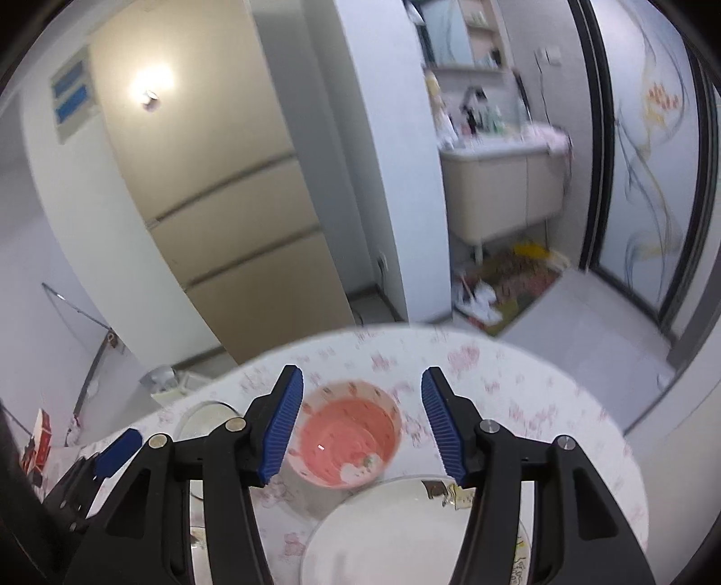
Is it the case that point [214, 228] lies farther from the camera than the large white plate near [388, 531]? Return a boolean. true
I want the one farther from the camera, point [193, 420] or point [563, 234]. point [563, 234]
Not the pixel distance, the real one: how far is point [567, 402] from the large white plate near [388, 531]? around 9.8 inches
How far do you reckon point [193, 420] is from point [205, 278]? around 26.0 inches
